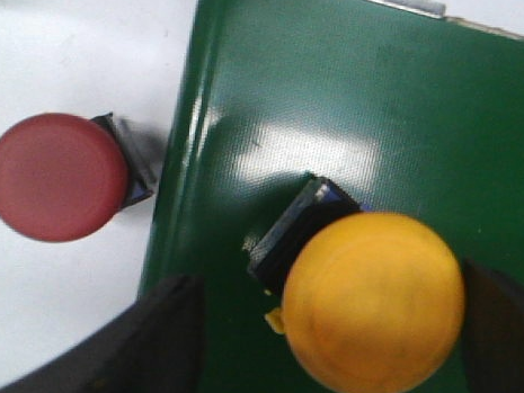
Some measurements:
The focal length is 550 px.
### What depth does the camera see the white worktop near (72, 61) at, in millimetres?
230 millimetres.

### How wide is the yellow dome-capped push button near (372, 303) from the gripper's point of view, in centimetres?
4.3 centimetres.

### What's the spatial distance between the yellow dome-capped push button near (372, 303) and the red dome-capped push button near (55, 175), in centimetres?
10.2 centimetres.

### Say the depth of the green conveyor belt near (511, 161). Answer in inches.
7.7 inches.

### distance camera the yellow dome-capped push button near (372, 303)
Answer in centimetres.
12.1 centimetres.

